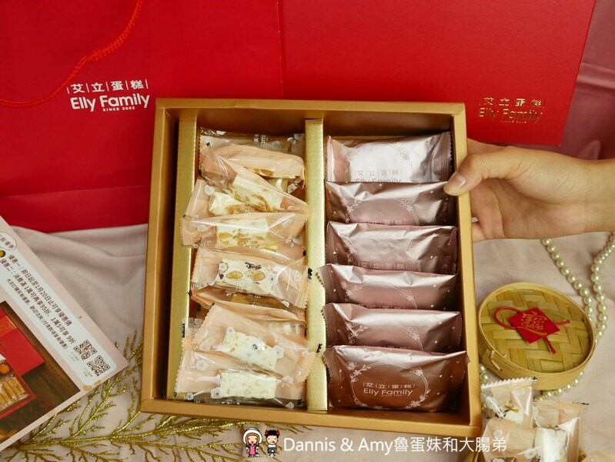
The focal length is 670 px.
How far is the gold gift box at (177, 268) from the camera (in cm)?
52.6
